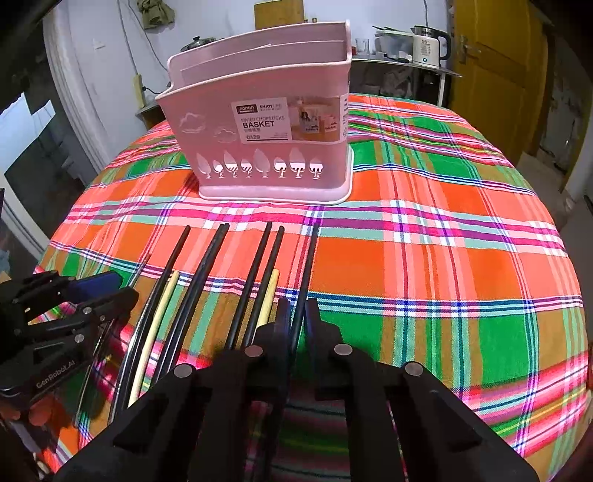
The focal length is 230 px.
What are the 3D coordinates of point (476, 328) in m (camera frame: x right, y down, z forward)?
(0.109, 0.048, 0.098)

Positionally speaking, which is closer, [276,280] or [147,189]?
[276,280]

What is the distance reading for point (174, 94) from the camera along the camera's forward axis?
4.62 inches

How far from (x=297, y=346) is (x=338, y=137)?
5.13 inches

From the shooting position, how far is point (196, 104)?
0.411 feet

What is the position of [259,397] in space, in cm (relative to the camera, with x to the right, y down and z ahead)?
(-1.2, 5.0, 6.5)

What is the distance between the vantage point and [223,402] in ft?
0.173

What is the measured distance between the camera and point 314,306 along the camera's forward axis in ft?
0.370

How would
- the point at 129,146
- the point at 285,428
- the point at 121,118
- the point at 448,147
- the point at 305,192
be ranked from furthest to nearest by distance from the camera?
the point at 121,118 > the point at 129,146 > the point at 448,147 > the point at 305,192 > the point at 285,428

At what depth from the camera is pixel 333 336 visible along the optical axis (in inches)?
3.52

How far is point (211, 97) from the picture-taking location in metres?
0.120

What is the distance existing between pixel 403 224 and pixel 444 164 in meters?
0.115

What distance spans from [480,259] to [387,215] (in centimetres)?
8.1

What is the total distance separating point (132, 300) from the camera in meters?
0.140

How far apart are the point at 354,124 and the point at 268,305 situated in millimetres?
239

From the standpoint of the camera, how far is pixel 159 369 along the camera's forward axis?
0.110 meters

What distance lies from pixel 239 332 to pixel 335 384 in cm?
7.4

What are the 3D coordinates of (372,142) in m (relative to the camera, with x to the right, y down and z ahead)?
(0.085, -0.116, 0.221)

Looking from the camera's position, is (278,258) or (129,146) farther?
(129,146)

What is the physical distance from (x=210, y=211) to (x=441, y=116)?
16.42 inches

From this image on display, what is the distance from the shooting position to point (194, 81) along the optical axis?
0.473 ft

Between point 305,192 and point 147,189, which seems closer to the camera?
point 305,192

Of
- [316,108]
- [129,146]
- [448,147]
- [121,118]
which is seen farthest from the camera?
[121,118]
